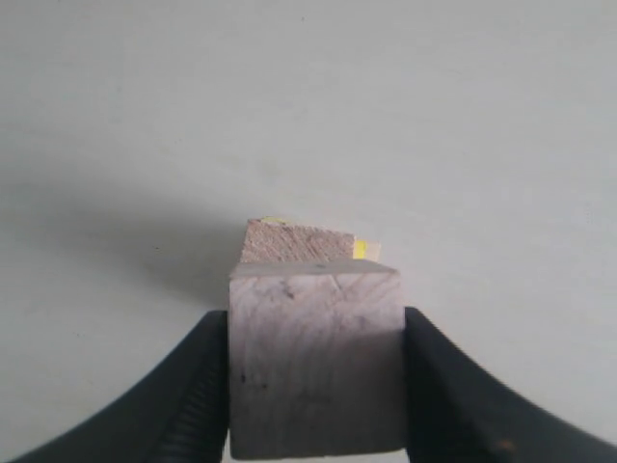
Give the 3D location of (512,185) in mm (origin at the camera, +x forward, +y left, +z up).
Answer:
(394, -169, 22)

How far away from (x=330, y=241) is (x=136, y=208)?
26.4cm

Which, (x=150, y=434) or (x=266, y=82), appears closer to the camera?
(x=150, y=434)

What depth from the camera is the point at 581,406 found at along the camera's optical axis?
357 millimetres

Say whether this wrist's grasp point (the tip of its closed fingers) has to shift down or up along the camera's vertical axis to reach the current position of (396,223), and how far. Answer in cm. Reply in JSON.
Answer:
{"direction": "up", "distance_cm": 2.5}

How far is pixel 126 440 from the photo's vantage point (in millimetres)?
68

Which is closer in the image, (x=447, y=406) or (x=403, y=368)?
(x=447, y=406)

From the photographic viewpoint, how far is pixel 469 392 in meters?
0.080

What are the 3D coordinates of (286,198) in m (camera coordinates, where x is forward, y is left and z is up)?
(0.408, 0.018, 0.012)

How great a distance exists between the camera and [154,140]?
0.429m

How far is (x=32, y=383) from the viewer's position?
395 mm

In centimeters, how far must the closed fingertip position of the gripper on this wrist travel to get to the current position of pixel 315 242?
9.1

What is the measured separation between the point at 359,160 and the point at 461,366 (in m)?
0.328

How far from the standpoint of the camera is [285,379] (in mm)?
83

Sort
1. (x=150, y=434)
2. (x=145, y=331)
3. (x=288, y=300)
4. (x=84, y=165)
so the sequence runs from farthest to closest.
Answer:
(x=84, y=165) > (x=145, y=331) > (x=288, y=300) > (x=150, y=434)

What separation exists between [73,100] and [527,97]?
0.406 meters

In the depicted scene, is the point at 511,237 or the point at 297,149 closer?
the point at 511,237

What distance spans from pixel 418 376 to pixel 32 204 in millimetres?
426

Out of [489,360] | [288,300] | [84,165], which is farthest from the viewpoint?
[84,165]

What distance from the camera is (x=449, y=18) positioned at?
42.9cm

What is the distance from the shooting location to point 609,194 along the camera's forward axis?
38.5cm

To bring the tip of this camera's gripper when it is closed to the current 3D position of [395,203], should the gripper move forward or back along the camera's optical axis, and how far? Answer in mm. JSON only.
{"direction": "forward", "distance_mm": 279}

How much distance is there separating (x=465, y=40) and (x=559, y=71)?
8.4cm

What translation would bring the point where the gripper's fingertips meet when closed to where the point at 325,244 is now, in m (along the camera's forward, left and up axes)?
(0.088, -0.006, 0.020)

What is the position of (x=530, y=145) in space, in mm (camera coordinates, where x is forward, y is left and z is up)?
(399, -186, 56)

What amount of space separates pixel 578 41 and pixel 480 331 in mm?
263

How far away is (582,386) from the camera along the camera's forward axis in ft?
1.179
